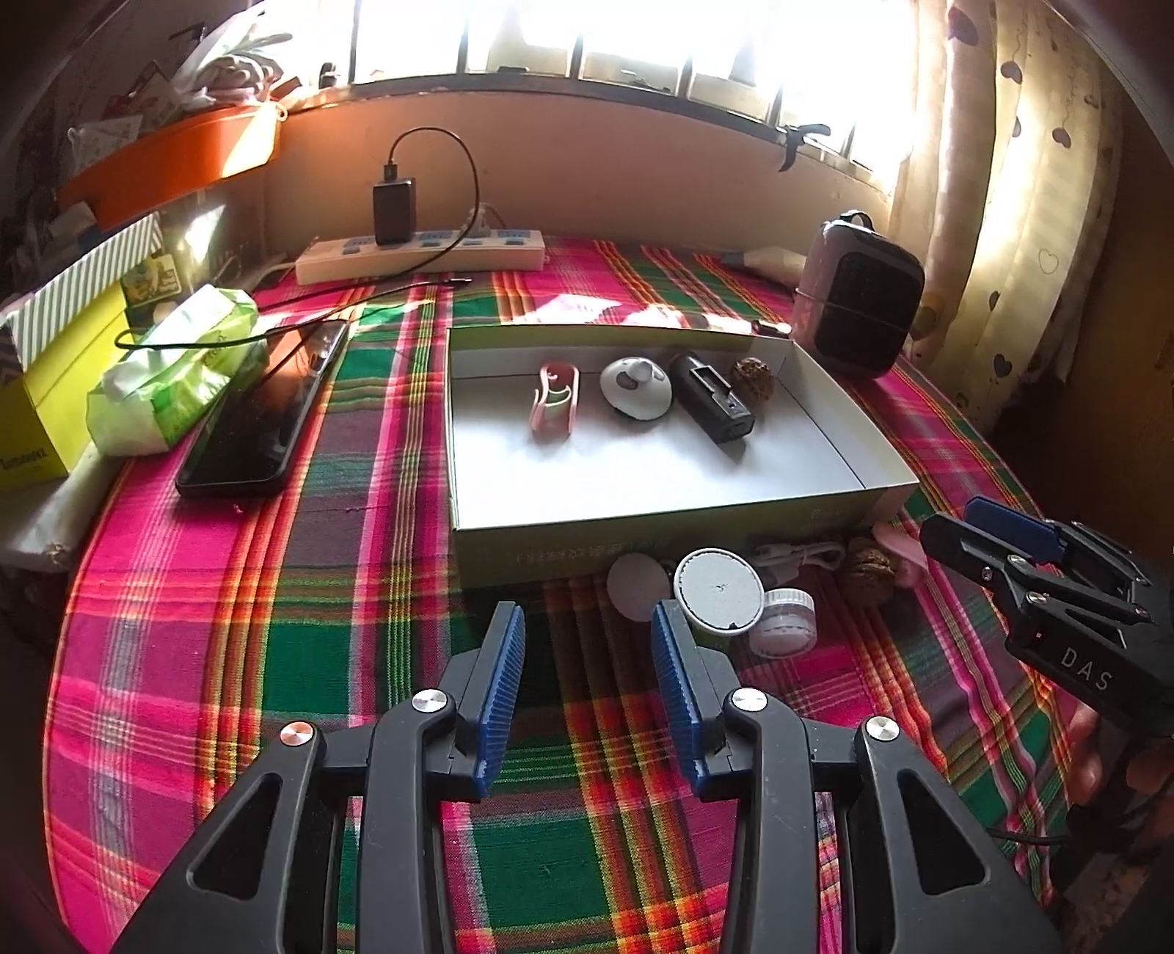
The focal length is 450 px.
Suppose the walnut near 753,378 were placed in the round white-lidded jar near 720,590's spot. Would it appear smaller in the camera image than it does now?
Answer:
no
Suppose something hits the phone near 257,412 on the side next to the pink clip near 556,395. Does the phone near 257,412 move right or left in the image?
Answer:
left
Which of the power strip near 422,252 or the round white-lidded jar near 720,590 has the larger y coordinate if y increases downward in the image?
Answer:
the round white-lidded jar
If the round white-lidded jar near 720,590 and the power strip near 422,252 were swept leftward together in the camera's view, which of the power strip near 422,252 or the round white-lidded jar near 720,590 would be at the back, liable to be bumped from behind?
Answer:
the round white-lidded jar
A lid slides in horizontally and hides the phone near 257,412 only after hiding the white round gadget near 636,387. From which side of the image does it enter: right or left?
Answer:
right
